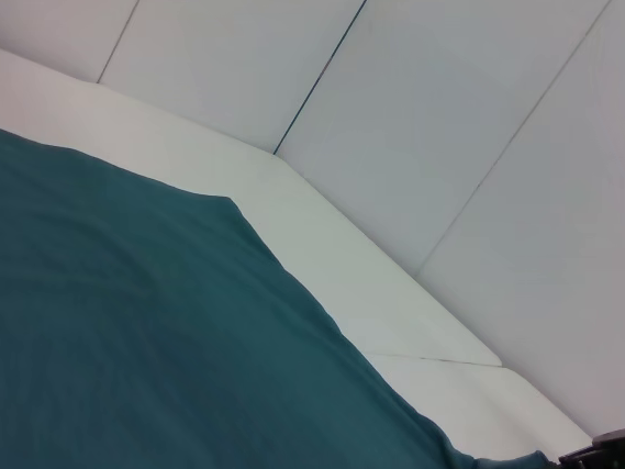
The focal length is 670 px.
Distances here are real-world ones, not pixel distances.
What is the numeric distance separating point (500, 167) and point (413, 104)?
7.23 inches

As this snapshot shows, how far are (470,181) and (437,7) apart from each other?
0.935ft

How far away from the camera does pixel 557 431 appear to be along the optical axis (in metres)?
0.771

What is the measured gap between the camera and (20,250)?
455 millimetres

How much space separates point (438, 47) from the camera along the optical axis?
40.84 inches

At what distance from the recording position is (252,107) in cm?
112.9

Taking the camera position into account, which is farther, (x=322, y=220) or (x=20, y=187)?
(x=322, y=220)

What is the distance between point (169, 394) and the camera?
407mm

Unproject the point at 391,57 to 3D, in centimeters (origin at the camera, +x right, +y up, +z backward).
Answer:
(12.8, 28.7, -109.1)

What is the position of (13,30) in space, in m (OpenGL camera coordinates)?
(-0.374, 0.256, -0.838)

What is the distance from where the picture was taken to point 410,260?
1029 mm

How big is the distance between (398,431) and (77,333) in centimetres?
26.5

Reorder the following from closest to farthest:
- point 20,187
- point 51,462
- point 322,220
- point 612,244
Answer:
point 51,462 < point 20,187 < point 612,244 < point 322,220

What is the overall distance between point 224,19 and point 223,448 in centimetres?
76.3

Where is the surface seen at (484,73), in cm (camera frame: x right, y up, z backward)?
(25.0, 23.5, -98.4)

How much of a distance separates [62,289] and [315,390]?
203mm

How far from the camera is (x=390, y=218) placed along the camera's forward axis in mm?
1061

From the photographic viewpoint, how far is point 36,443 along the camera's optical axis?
1.033 ft

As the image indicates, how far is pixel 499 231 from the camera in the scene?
37.09 inches

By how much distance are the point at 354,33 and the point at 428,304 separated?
19.51 inches

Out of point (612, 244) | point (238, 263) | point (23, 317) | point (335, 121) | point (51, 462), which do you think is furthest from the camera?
point (335, 121)

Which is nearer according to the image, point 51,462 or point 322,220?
point 51,462

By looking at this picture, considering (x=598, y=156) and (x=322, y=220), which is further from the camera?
(x=322, y=220)
